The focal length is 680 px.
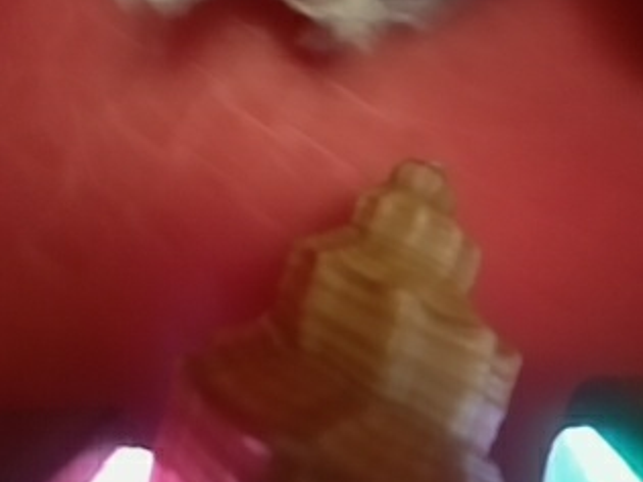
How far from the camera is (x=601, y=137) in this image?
3.68 inches

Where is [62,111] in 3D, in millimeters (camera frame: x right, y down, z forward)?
(-33, -16, 85)

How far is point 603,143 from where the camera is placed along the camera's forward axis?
94 mm

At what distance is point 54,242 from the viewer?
0.09 meters

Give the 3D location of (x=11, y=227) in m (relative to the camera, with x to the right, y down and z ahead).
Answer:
(-0.039, -0.002, 0.084)

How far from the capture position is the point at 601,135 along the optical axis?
9.3 cm

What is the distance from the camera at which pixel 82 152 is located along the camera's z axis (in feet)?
0.28

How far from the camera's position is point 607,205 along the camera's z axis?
3.71 inches

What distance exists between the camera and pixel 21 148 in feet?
0.28

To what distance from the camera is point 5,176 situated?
0.08m

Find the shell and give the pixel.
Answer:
[350,450]
